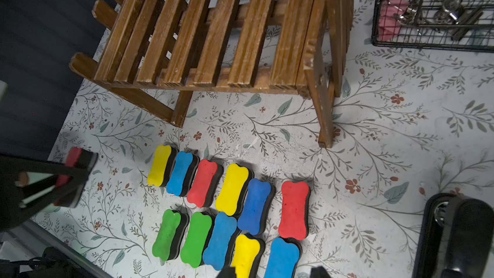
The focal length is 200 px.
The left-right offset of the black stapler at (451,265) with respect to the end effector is 6in right.
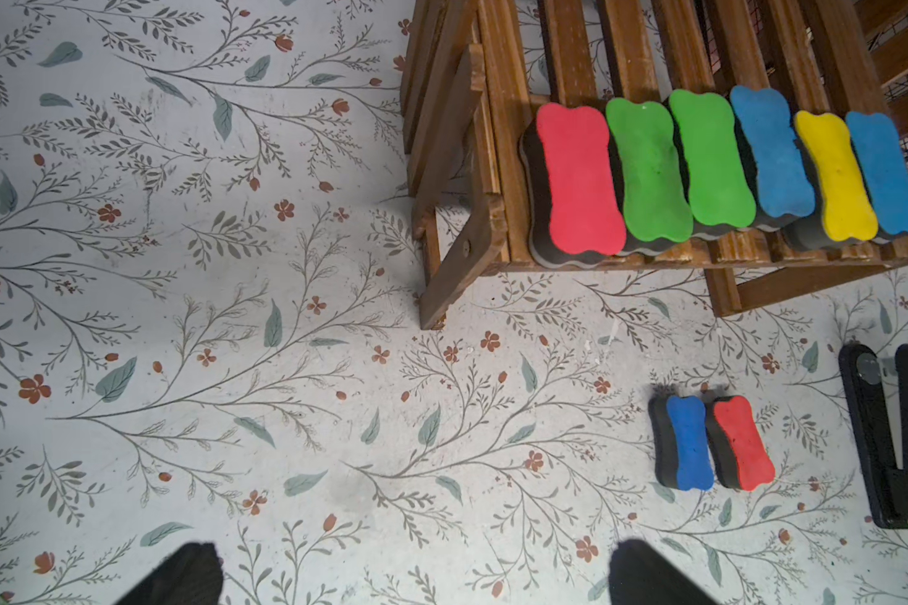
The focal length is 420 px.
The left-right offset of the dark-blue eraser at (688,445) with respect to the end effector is 9in right.
